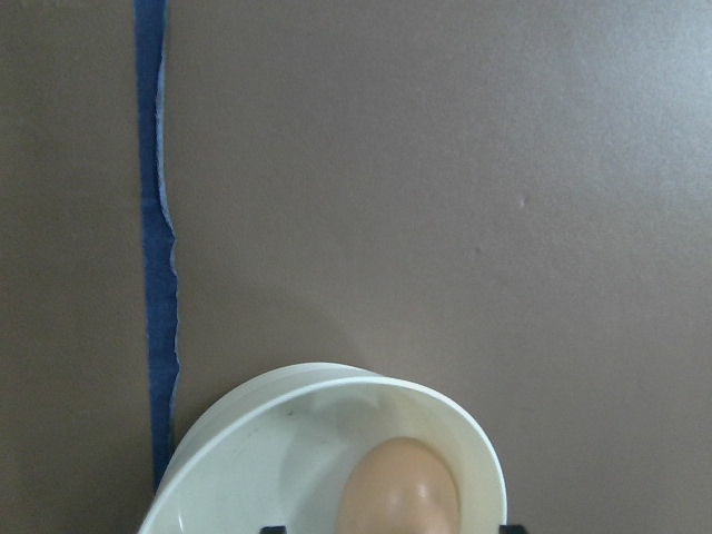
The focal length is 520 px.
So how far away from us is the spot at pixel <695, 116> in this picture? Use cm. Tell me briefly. Its depth is about 24 cm.
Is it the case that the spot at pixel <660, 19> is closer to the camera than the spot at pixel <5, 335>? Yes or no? No.
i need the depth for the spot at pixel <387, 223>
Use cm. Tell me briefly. Depth: 19 cm.
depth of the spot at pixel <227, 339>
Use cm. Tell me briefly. Roughly 18 cm.
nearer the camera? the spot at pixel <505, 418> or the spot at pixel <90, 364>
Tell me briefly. the spot at pixel <90, 364>
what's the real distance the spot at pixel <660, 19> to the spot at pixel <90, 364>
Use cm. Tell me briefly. Straight line: 26 cm.
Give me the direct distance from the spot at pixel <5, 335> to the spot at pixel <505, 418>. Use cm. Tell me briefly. Estimated: 19 cm.
